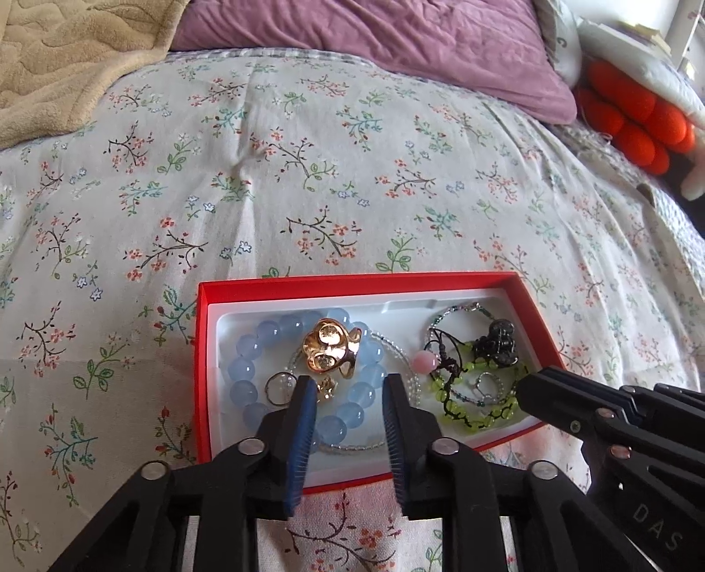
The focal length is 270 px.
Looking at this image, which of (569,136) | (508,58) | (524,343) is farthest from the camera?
(569,136)

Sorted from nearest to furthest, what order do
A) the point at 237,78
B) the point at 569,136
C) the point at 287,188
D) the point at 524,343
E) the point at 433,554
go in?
the point at 433,554 → the point at 524,343 → the point at 287,188 → the point at 237,78 → the point at 569,136

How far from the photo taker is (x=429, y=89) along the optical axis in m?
0.369

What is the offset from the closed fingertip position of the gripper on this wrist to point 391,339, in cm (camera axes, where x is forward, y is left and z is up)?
(3.1, -1.9, 1.3)

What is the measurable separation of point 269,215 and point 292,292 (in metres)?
0.105

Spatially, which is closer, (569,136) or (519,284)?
(519,284)

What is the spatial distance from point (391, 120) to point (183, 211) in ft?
0.739

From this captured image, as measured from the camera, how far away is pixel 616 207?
0.349 m

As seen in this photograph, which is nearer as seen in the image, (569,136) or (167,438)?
(167,438)

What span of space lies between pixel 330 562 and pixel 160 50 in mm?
636

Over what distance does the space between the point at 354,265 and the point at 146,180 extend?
200mm

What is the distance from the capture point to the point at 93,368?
13.9 centimetres

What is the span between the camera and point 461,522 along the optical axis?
0.167 ft

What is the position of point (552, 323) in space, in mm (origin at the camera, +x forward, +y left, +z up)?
(237, -168, -23)

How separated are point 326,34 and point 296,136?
11.86 inches

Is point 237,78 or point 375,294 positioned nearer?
point 375,294

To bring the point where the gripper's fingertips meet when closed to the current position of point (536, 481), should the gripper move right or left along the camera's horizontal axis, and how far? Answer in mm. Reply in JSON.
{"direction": "right", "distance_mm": 44}

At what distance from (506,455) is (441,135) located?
1.029 feet

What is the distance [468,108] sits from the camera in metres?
0.361

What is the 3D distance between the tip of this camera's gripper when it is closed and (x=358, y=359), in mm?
18

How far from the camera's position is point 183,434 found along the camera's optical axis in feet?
0.449

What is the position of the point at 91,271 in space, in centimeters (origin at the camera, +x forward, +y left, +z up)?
(17.1, 18.2, 1.7)

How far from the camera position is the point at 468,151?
32.0cm

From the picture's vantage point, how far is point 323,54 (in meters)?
0.373

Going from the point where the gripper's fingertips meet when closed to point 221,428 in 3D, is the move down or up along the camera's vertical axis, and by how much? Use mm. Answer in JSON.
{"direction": "down", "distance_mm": 18}

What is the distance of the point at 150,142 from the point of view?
239mm

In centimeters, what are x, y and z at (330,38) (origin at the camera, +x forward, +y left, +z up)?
(40.0, 3.7, 41.8)
